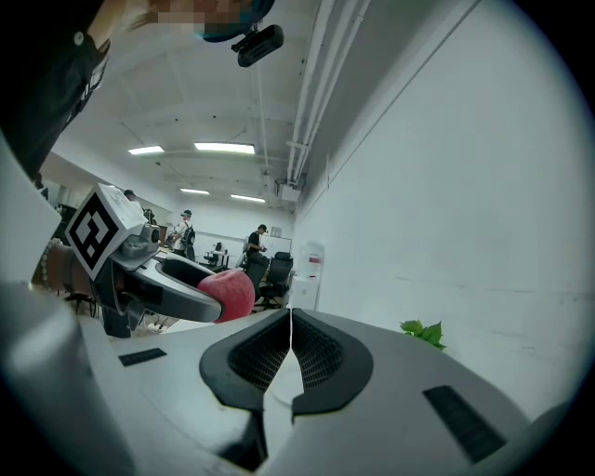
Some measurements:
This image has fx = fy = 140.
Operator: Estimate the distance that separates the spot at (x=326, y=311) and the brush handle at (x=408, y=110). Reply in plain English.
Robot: I don't see the brush handle anywhere in the frame.
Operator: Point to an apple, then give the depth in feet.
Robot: (x=229, y=294), 0.5ft
